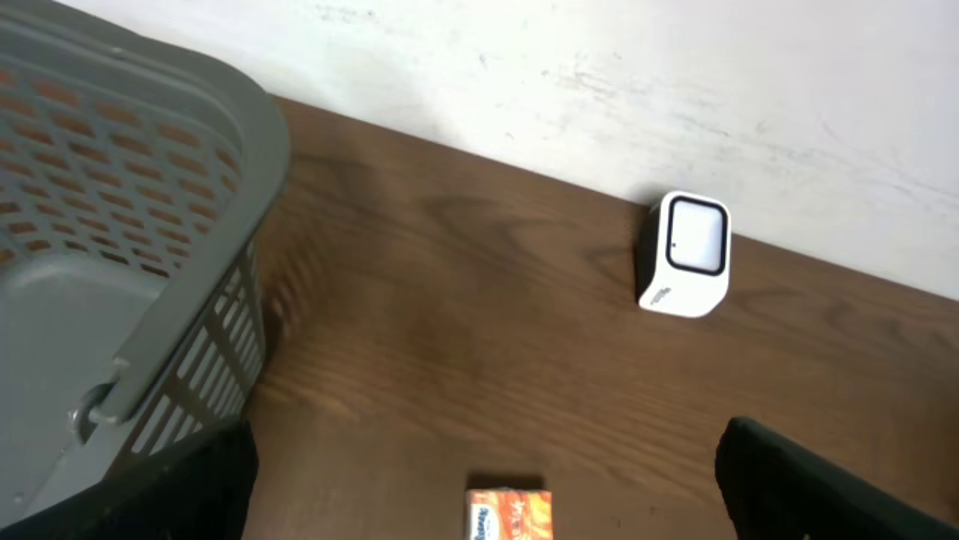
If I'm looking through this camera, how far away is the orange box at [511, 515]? 15.9in
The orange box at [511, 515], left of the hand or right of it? right
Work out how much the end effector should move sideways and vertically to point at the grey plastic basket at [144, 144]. left by 9.3in, up by 0.1in
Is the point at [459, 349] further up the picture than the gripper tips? yes
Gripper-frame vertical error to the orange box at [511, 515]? down by 11.4in
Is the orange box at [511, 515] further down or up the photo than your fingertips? down
